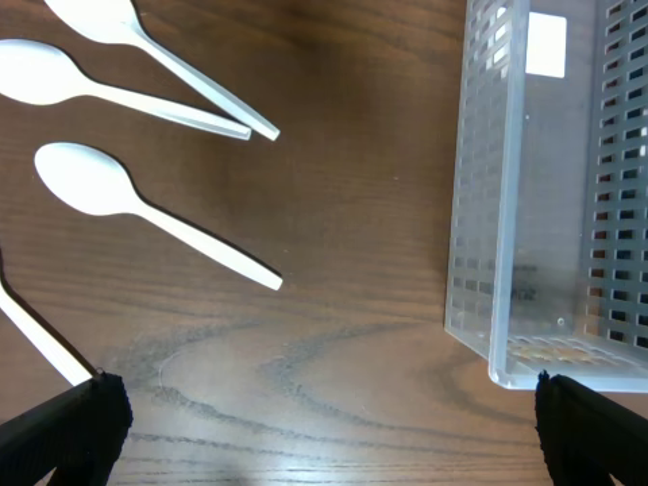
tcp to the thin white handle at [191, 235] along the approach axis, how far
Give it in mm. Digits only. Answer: 181
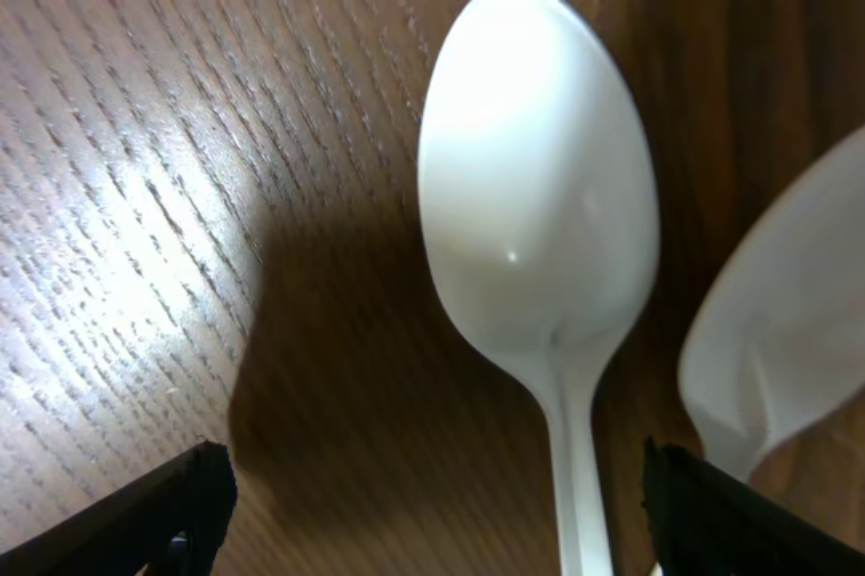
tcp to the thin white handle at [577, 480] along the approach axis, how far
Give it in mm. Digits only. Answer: 9
